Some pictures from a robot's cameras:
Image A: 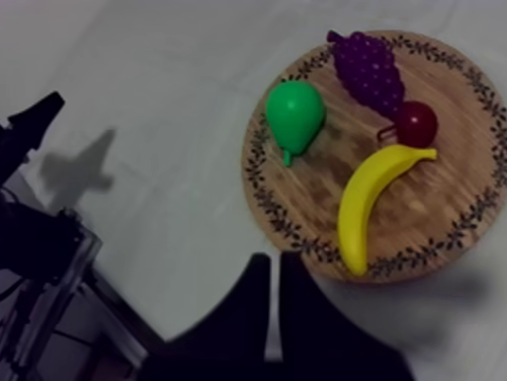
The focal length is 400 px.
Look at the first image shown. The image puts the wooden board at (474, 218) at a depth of 33 cm.
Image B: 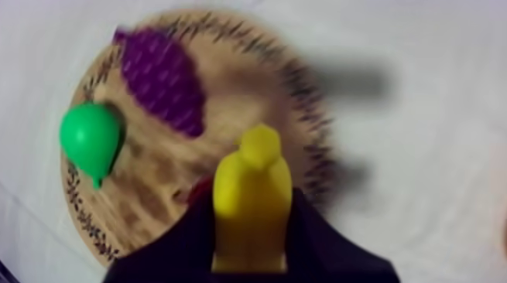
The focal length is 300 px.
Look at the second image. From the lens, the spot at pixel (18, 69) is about 34 cm away.
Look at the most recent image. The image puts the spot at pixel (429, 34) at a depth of 25 cm.
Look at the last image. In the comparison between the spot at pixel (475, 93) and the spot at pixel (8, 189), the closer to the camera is the spot at pixel (475, 93).
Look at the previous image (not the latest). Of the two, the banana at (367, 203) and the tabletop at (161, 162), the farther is the tabletop.
